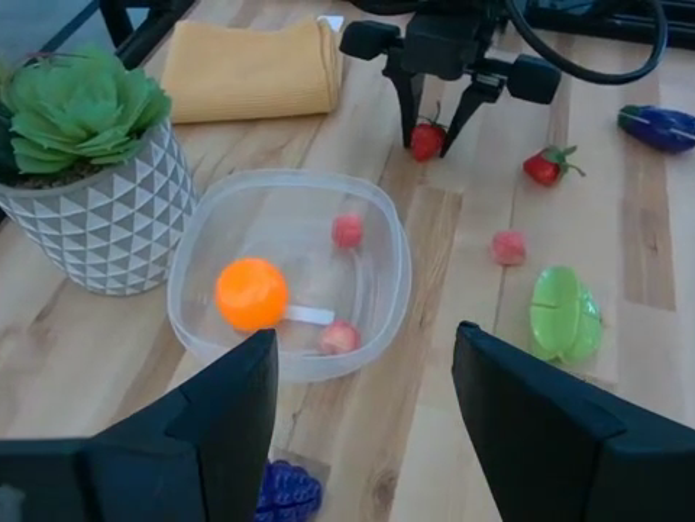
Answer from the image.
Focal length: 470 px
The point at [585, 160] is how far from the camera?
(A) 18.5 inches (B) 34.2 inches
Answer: A
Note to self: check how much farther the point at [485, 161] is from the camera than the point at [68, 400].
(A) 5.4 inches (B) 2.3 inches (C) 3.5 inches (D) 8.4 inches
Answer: A
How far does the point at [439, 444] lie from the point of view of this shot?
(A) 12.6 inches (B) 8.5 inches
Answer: A
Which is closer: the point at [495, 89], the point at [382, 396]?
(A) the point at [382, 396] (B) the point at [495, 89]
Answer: A
